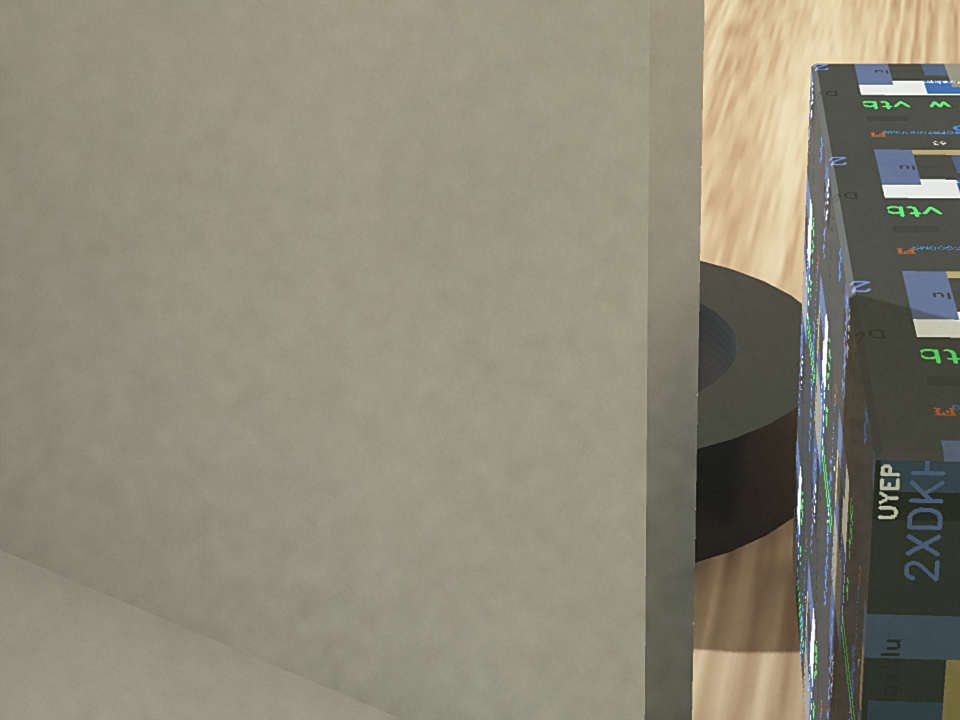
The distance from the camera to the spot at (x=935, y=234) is 293 millimetres.
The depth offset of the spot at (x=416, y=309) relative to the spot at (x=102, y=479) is -60 millimetres.
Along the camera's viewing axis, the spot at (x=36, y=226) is 356 millimetres out.
